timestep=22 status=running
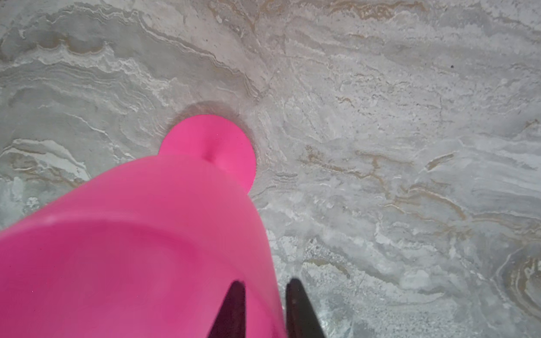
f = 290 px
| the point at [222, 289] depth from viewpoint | 122 mm |
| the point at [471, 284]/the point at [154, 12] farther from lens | the point at [471, 284] |
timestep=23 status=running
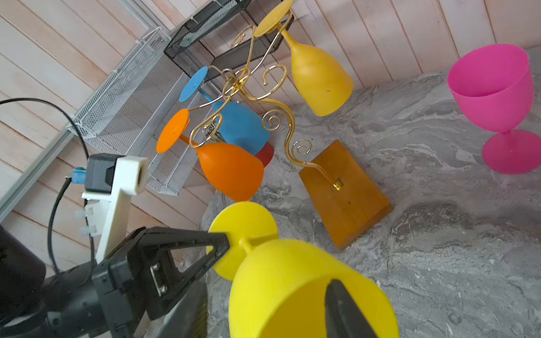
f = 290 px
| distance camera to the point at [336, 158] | 647 mm |
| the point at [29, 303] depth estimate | 250 mm |
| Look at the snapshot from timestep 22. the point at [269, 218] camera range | 239 mm |
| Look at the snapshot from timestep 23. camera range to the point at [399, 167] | 557 mm |
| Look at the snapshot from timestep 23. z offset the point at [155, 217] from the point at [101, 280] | 660 mm |
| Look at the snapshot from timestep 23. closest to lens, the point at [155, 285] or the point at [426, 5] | the point at [155, 285] |
